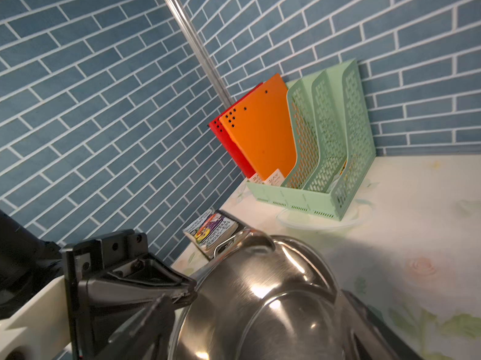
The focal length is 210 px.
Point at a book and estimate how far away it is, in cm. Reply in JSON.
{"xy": [212, 228], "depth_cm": 72.0}
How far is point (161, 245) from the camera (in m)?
0.801
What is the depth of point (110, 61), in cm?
65.2
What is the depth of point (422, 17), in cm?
39.9
